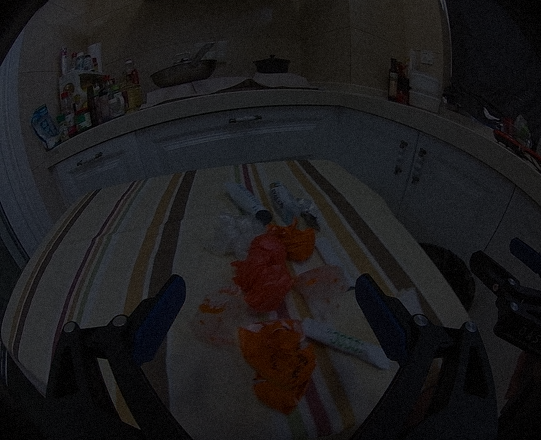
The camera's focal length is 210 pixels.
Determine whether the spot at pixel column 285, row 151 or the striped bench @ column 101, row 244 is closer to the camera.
The striped bench @ column 101, row 244.
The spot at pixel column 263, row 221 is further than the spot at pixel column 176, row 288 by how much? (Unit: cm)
18.3 cm.
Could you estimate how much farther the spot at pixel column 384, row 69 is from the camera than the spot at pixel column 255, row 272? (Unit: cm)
57.7 cm.
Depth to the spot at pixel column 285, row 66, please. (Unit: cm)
81.9 cm.
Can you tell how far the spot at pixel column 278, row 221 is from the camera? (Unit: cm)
31.3 cm.
